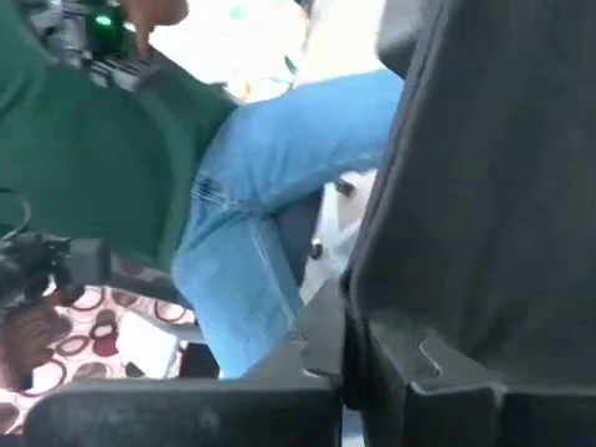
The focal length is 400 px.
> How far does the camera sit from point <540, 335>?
14 cm
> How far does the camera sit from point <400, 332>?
7 cm
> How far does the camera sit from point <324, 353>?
6 cm
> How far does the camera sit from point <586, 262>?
14 cm
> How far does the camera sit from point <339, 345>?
7 cm
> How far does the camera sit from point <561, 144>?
13 cm
